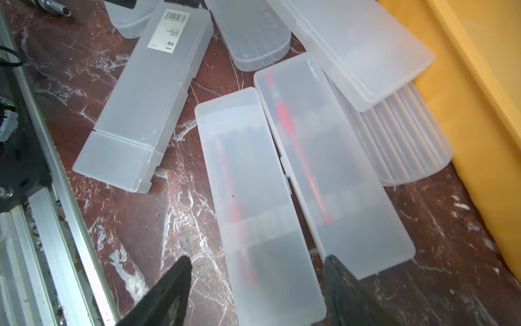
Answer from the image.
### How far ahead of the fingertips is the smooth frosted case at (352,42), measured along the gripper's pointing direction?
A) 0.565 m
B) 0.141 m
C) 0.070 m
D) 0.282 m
B

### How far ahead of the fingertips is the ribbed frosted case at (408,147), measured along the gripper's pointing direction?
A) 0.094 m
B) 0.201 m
A

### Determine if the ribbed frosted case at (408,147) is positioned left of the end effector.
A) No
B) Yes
A

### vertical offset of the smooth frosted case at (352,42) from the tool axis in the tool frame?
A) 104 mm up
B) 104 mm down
A

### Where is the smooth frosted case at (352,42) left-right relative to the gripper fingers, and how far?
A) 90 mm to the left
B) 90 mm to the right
B

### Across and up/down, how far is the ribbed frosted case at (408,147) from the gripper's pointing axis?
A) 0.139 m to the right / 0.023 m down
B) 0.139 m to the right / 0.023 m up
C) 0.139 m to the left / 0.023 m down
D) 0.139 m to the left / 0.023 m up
B

